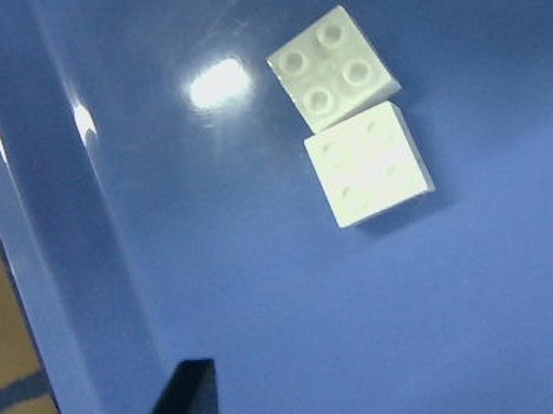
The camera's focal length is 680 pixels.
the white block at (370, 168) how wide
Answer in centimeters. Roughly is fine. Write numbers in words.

three centimetres

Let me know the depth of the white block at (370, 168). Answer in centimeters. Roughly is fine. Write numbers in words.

twenty-two centimetres

